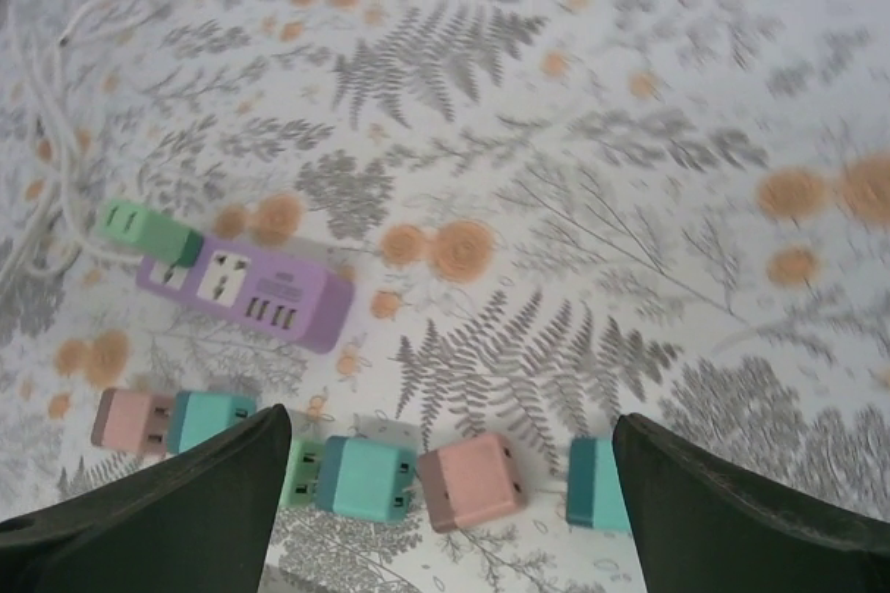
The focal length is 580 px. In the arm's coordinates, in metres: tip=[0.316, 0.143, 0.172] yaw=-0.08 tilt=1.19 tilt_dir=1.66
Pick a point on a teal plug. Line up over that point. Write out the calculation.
Teal plug: at (134, 226)
Spot straight below the gripper: (563, 467)
Error right in the image: about -0.240 m
Error up in the image: about 0.143 m
Image right, in the arm's axes = (cos(yaw), sin(yaw)) = (cos(-0.08), sin(-0.08)) = (0.997, -0.080)
Image up, in the arm's axes = (-sin(yaw), cos(yaw)) = (0.080, 0.997)
Move = error right * image right + error up * image up = -0.240 * (0.997, -0.080) + 0.143 * (0.080, 0.997) = (-0.228, 0.162) m
Target = tip + move = (0.316, 0.143) + (-0.228, 0.162) = (0.088, 0.305) m
Length of the move = sqrt((-0.228)^2 + 0.162^2) = 0.280 m
Already lined up (within 0.02 m)? 0.280 >= 0.02, so no
